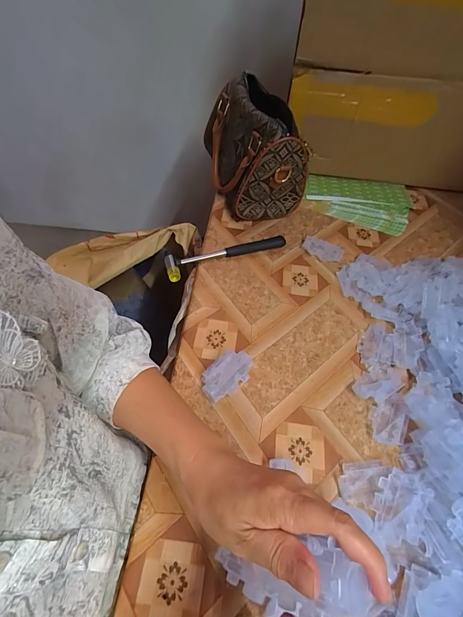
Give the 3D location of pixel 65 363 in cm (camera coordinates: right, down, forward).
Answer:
(-14.1, 4.7, 26.7)

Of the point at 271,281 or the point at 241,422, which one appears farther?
the point at 271,281

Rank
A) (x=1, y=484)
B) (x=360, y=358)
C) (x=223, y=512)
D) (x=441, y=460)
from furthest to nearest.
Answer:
(x=360, y=358)
(x=441, y=460)
(x=223, y=512)
(x=1, y=484)

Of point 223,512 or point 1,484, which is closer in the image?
point 1,484

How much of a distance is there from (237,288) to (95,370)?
264 millimetres

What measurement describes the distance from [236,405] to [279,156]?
38.4 centimetres

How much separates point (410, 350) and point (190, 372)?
1.020ft

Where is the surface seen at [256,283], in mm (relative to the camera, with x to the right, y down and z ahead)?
(40, -40, 512)

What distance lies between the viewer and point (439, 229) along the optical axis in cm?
62.3

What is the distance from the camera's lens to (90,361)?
29.4 cm

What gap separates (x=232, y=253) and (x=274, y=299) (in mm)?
113

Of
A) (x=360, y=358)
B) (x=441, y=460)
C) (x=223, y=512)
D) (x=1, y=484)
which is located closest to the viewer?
(x=1, y=484)

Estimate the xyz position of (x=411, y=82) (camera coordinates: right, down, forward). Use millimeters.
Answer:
(323, -405, 563)

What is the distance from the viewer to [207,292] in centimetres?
49.3

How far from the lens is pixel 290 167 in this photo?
512 millimetres

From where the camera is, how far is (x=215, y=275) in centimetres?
51.7

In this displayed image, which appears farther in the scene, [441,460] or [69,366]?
[441,460]

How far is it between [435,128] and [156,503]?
78.2cm

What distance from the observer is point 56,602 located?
0.720ft

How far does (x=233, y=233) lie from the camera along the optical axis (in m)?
0.579

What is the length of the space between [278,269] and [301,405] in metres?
0.233

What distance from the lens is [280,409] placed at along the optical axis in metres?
0.394

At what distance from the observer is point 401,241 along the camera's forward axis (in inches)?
23.58
